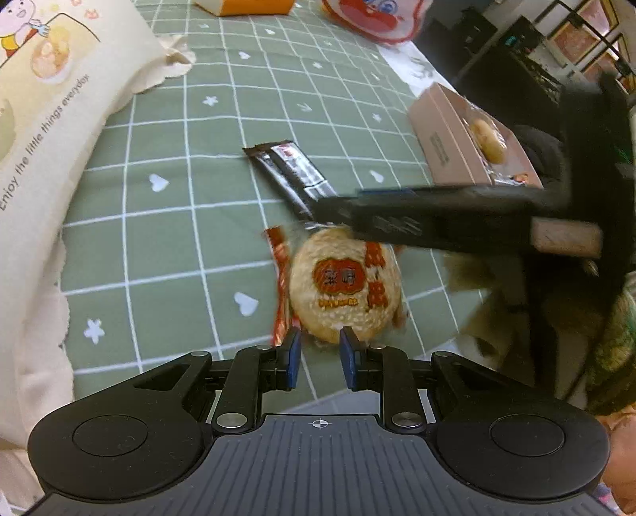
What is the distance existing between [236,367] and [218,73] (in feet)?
0.989

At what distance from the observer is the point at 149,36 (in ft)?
0.628

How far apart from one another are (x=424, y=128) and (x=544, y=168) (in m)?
0.520

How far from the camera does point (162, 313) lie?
15.6 centimetres

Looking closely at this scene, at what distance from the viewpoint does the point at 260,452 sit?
5.0cm

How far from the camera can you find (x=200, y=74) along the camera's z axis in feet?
0.805

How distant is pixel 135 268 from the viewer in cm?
15.8

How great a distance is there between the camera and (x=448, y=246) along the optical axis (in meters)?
0.102

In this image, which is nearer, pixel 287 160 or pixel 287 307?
pixel 287 307

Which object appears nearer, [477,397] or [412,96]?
[477,397]

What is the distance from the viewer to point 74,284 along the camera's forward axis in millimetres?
136

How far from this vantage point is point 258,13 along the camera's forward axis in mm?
350

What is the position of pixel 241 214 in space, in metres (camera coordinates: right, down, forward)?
(-0.054, -0.034, 0.203)

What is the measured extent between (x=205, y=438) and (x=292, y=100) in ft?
1.013

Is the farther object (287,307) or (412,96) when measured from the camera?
(412,96)

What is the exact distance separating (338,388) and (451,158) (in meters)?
0.264

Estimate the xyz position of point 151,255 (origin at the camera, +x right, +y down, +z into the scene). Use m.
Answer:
(-0.105, -0.005, 0.166)

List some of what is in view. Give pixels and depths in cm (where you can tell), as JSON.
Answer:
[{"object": "cardboard snack box", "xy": [449, 139], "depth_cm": 29.5}, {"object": "clear red-printed wrapper", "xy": [344, 285]}, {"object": "black snack bar", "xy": [289, 174], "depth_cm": 21.9}]
